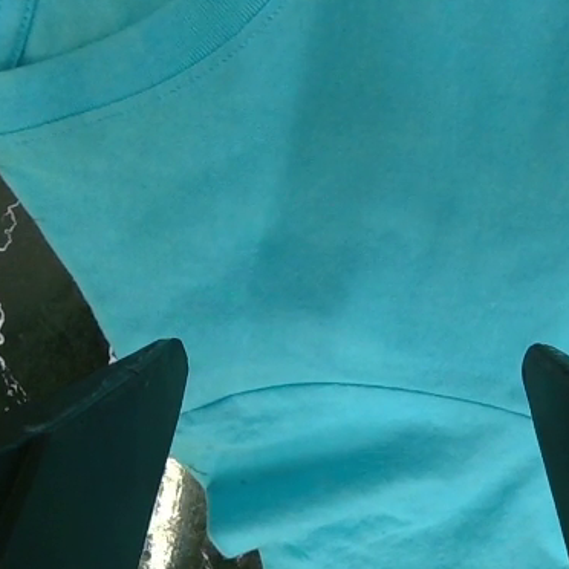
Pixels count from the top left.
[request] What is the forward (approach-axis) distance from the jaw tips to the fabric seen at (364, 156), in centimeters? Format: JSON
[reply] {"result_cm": 6}
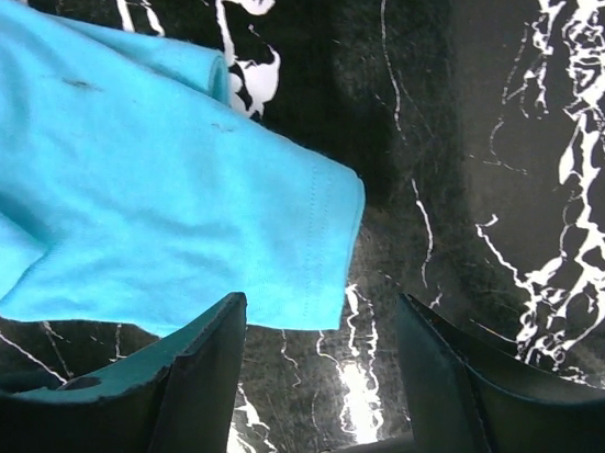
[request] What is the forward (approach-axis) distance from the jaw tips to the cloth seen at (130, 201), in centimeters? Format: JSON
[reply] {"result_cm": 4}
